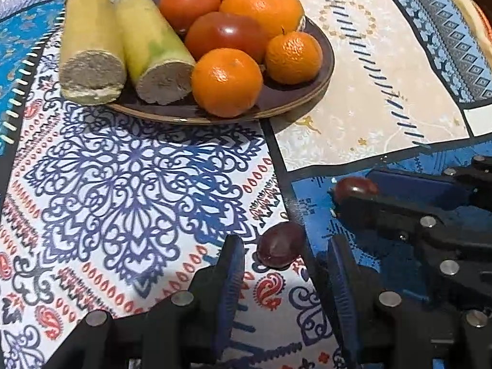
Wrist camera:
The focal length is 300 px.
**What distance is there between the dark purple fruit at x=280, y=244 and the red tomato at x=216, y=30? Don't use digits.**
five inches

**How far away from the viewer does the dark purple fruit at x=280, y=244 sit? Don't use digits.**
five inches

**Please report the distance between the lens and the red tomato at x=216, y=30. Don't use digits.**
six inches

